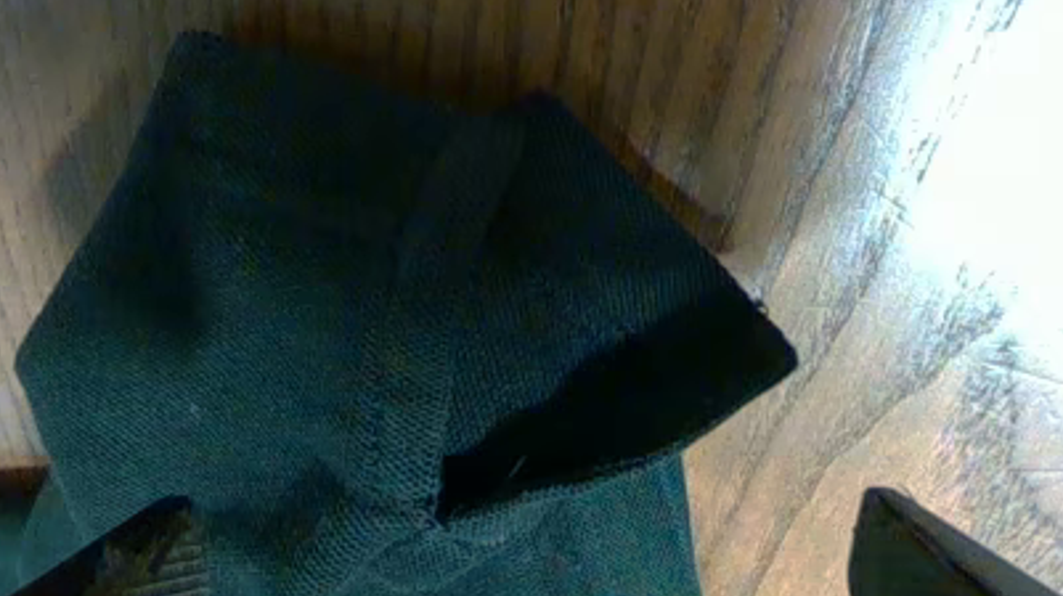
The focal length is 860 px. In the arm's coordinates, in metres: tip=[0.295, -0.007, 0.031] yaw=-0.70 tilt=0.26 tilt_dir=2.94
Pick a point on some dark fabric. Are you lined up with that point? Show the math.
Dark fabric: pixel (391, 337)
Where the gripper would land: (542, 491)
Gap right in the picture ≈ -0.019 m
Gap up in the picture ≈ 0.017 m
Picture right, in the arm's axes = (cos(yaw), sin(yaw)) = (cos(-0.70), sin(-0.70)) = (0.765, -0.644)
Picture up, in the arm's axes = (-sin(yaw), cos(yaw)) = (0.644, 0.765)
Move = gap right * picture right + gap up * picture up = -0.019 * (0.765, -0.644) + 0.017 * (0.644, 0.765) = (-0.004, 0.025) m
Target = tip + move = (0.295, -0.007) + (-0.004, 0.025) = (0.291, 0.018) m
Length of the move = sqrt((-0.004)^2 + 0.025^2) = 0.025 m
Lined up (within 0.02 m)? 0.025 >= 0.02, so no
